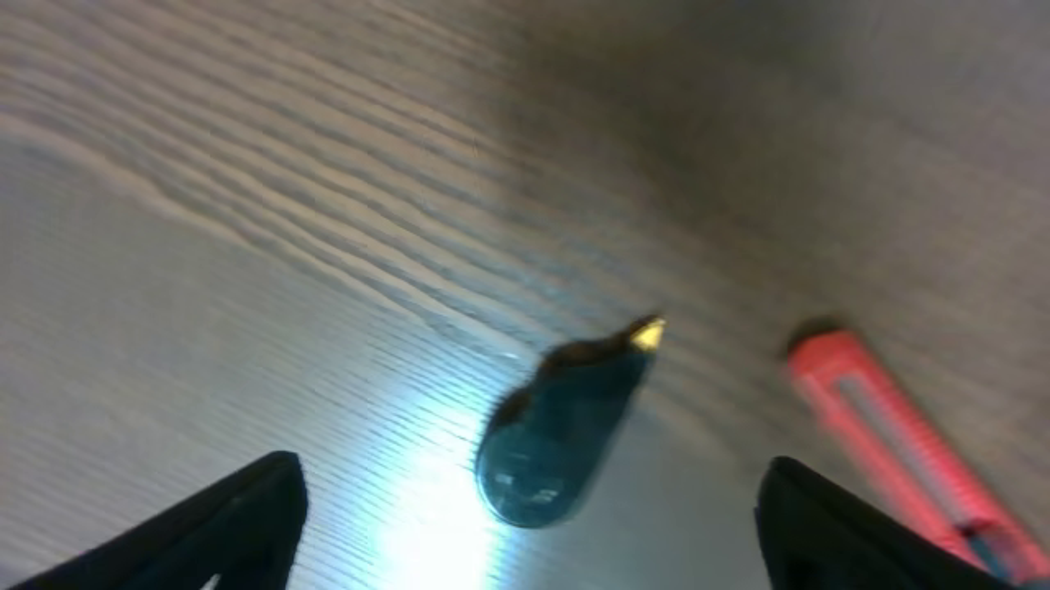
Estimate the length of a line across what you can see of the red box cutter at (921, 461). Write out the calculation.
Actual size ≈ 3.1 cm
Opposite edges: (883, 495), (943, 442)
Size in the image = √((943 - 883)² + (495 - 442)²) = 80 px
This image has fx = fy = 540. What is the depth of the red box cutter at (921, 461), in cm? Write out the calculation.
Depth = focal length · actual size / size in the image = 540 · 3.1 / 80 = 20.9 cm
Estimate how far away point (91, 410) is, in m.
0.235
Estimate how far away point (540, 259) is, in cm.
21.2
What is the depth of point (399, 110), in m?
0.208
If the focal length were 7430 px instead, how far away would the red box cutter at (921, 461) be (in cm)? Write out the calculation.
Depth = focal length · actual size / size in the image = 7430 · 3.1 / 80 = 287.9 cm
